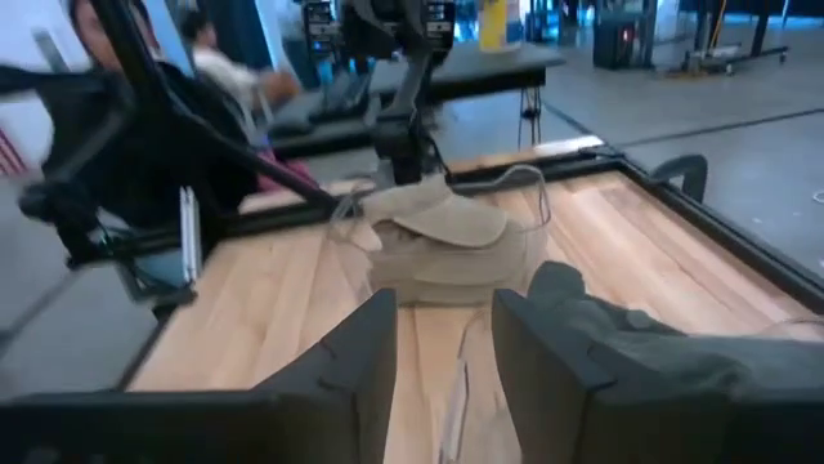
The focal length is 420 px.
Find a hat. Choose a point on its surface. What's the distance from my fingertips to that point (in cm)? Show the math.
Where the fingertips would meet: pixel (452, 305), depth ≈ 10.9 cm
Hat: pixel (442, 214), depth ≈ 48.0 cm
Forward = object depth − fingertip depth = 48.0 − 10.9 = 37.1 cm
Right of the fingertips ≈ 2.4 cm
Down from the fingertips ≈ -4.1 cm
Total distance = √(forward² + right² + down²) = √(37.1² + 2.4² + (-4.1)²) = 37.4 cm
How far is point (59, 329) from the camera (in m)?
1.862
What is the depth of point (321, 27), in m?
0.463
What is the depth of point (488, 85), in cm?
96.2
